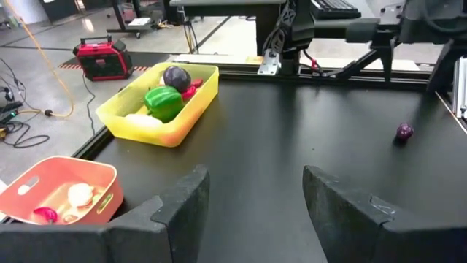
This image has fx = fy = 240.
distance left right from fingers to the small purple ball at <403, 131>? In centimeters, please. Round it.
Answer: right: 30
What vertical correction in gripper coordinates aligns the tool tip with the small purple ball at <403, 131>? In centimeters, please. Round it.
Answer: down: 9
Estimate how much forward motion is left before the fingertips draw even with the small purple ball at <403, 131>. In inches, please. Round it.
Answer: 12
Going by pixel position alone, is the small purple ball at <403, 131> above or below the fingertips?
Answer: above
